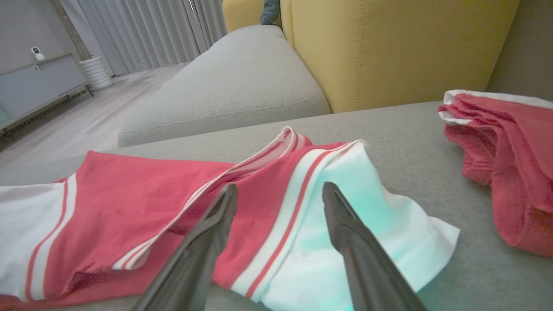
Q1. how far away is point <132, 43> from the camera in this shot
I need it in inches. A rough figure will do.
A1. 121 in.

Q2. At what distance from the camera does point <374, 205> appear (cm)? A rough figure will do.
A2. 14 cm.

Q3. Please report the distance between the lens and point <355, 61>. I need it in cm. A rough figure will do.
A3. 41 cm.

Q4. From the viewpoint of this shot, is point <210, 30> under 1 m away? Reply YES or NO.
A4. NO.

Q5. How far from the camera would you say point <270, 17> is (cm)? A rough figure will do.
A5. 193 cm.

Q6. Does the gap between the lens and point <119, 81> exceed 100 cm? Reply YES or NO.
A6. YES.

